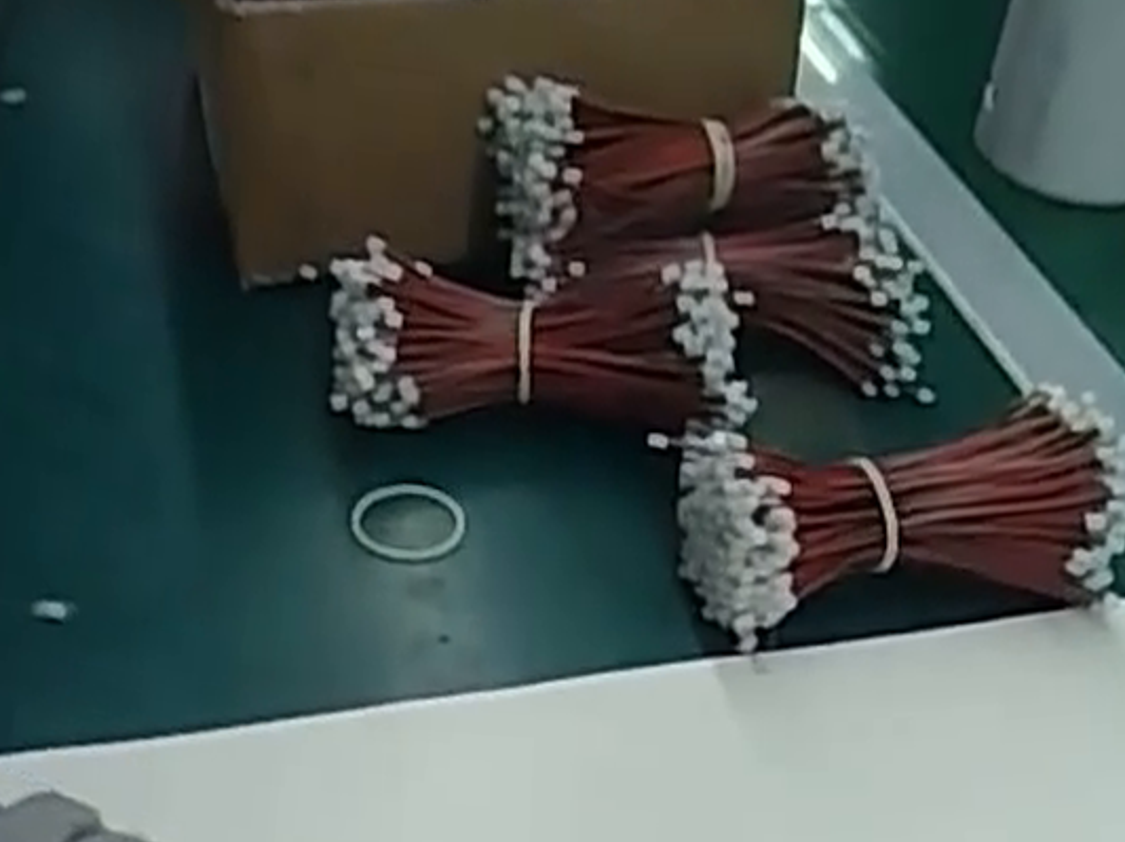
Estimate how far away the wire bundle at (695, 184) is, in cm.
57.0
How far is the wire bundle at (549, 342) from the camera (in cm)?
54.3
